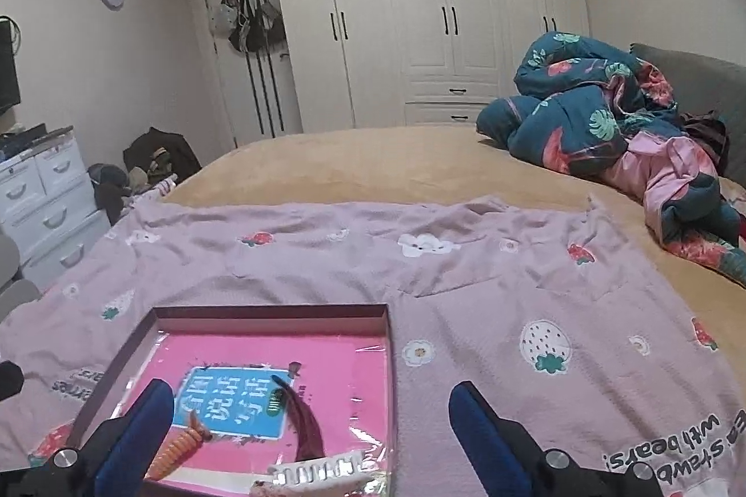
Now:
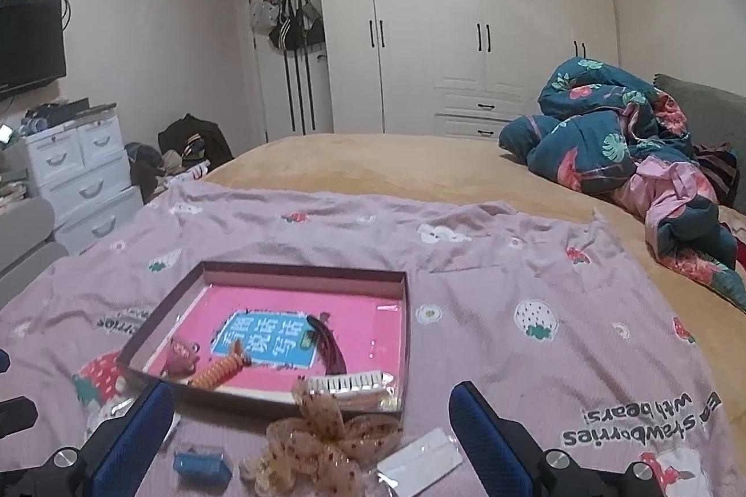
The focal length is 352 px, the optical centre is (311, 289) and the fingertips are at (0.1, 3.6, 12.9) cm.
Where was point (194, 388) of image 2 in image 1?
[148, 479]
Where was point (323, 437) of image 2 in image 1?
out of view
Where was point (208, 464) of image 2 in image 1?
out of view
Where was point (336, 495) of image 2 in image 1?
out of view
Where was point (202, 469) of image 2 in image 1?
out of view
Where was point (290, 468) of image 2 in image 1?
out of view
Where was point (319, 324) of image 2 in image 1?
[286, 385]
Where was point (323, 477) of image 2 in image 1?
out of view
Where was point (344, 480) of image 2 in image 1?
out of view
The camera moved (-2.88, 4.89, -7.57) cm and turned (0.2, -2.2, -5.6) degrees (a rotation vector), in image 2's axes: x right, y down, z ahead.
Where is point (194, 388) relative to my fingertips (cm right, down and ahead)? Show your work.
Same point in image 1: (148, 479)
Lens distortion: too large to triangulate
Depth by eye ≈ 31.0 cm
Right of the camera ≈ -11.0 cm
Down from the camera ≈ 9.4 cm
From the fingertips = (right, down, depth) − fingertips = (-11.0, 9.4, 31.0) − (0.1, 3.6, 12.9) = (-11.1, 5.8, 18.1) cm
If I closed now, would that point be between the fingertips? no
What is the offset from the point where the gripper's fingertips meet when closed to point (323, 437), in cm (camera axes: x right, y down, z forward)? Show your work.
Same point in image 1: out of view, so can't triangulate
Depth by eye ≈ 26.7 cm
Right of the camera ≈ 1.0 cm
Down from the camera ≈ 12.0 cm
From the fingertips = (right, down, depth) − fingertips = (1.0, 12.0, 26.7) − (0.1, 3.6, 12.9) = (0.9, 8.4, 13.8) cm
If I closed now, would that point be between the fingertips? no
